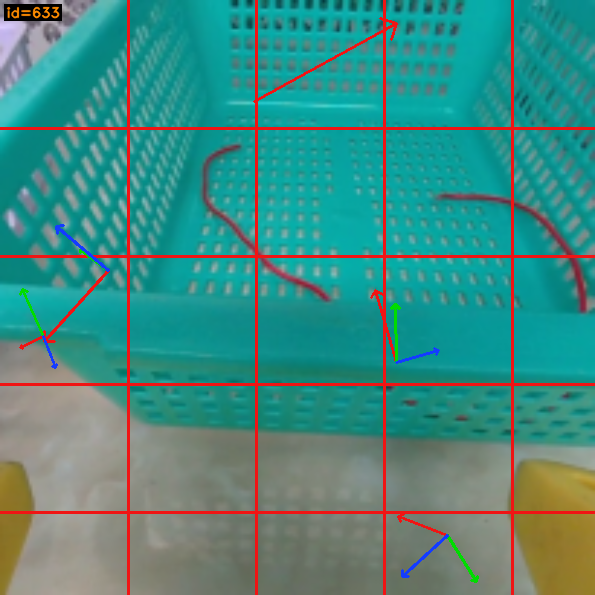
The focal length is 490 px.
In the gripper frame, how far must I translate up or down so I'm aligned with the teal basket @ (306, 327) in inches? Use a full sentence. In the wrist view, the vertical jog that puts the tool tip in line with the teal basket @ (306, 327) is 1.0 inches up.
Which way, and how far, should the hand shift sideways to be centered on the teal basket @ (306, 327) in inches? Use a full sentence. Relative to the jaws, the side-to-side position of the teal basket @ (306, 327) is 0.3 inches to the right.
